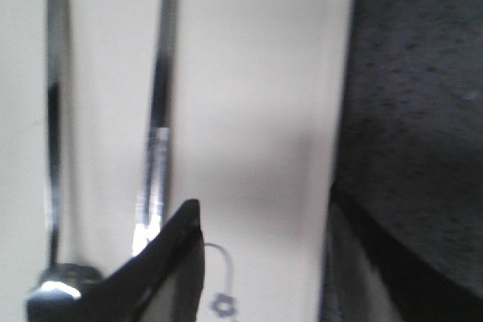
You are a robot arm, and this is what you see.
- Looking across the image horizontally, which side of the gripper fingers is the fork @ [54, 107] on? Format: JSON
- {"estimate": "left"}
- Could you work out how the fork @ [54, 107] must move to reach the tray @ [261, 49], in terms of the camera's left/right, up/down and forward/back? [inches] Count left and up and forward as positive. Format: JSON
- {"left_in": -3.8, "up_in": 1.1, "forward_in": -0.1}
